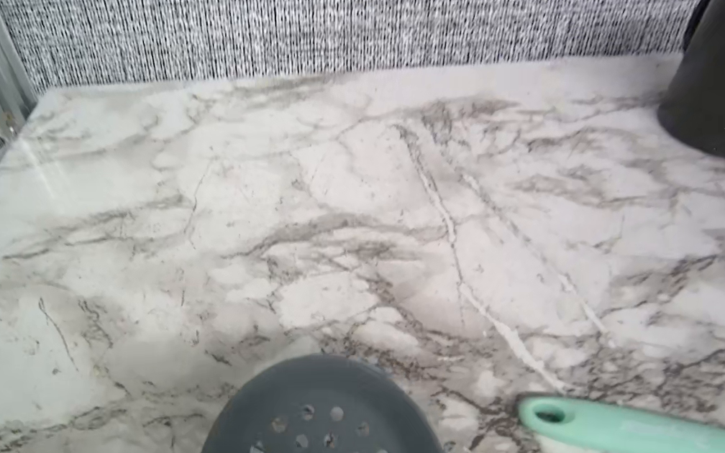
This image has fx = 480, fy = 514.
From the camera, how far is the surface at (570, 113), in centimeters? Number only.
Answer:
41.1
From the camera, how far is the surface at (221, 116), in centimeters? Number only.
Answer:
38.4
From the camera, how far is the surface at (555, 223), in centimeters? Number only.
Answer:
32.9
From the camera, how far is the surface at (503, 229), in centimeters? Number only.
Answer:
32.1
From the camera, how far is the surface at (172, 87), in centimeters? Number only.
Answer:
41.2
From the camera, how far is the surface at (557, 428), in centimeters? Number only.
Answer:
23.5
